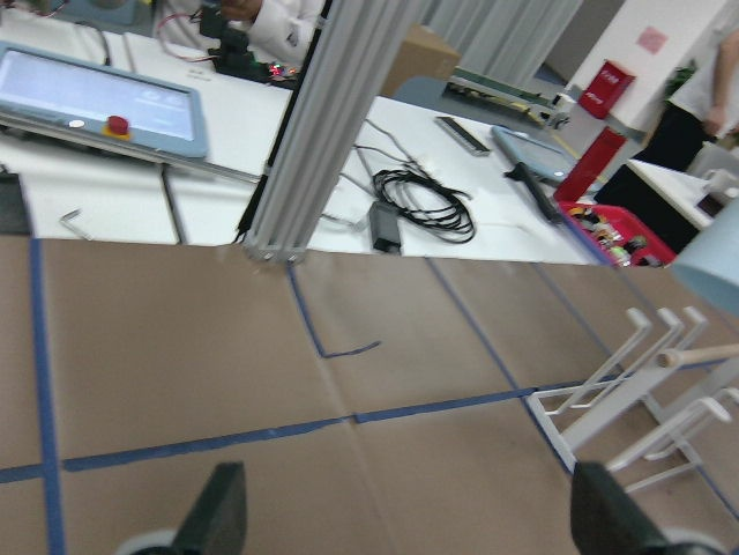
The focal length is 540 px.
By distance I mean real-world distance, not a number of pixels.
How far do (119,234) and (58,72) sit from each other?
0.327 metres

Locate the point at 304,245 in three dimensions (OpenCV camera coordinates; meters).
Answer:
(-0.078, -0.039, 0.612)

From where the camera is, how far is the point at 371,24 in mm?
446

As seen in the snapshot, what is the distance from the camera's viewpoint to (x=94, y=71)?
2.716 feet

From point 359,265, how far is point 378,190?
347mm

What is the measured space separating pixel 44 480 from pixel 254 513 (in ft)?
0.483

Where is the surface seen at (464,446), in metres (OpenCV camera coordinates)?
(0.095, 0.172, 0.551)

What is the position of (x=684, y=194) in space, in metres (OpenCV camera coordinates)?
(1.163, -0.317, 1.996)

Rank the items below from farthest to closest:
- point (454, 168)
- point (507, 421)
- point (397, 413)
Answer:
point (454, 168) → point (507, 421) → point (397, 413)

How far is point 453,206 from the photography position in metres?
1.075

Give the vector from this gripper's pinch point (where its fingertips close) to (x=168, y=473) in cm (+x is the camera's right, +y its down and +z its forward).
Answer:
(-16.6, 8.8, 24.2)

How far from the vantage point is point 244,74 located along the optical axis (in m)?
1.113

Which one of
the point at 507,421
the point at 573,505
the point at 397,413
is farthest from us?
the point at 507,421

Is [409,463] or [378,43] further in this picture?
[409,463]

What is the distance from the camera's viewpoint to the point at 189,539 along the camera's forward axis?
0.110m

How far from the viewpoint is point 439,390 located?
594 millimetres

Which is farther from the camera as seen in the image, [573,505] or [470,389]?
[470,389]

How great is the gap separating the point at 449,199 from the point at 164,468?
82.9 cm

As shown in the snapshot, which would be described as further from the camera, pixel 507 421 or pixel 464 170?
pixel 464 170

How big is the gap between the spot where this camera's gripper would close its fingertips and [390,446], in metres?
0.364

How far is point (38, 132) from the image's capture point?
2.107 feet

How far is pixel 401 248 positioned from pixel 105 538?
60.8cm

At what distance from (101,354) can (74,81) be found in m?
0.535

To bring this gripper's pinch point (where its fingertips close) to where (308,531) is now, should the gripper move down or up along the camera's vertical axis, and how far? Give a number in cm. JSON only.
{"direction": "down", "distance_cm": 13.9}

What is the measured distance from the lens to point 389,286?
68.7 cm

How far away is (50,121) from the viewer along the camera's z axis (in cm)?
65.4

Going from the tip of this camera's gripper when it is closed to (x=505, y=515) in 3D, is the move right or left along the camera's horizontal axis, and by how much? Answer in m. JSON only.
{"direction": "right", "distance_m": 0.115}
